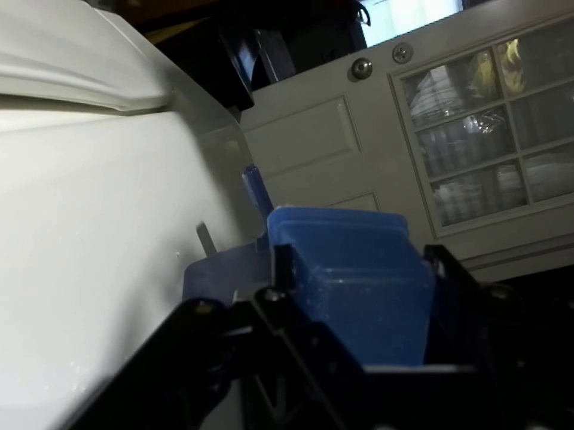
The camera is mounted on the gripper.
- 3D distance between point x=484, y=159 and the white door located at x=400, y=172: 0.26 metres.
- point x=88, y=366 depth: 0.18 metres.
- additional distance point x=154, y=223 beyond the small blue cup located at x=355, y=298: 0.11 metres.
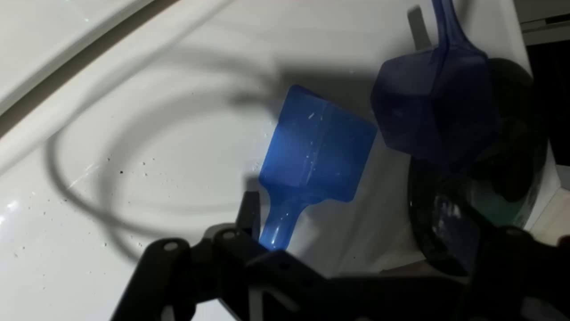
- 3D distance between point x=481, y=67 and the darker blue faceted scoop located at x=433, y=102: 0.05 metres.
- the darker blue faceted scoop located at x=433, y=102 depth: 0.23 metres.
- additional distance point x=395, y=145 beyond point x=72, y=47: 0.09 metres.
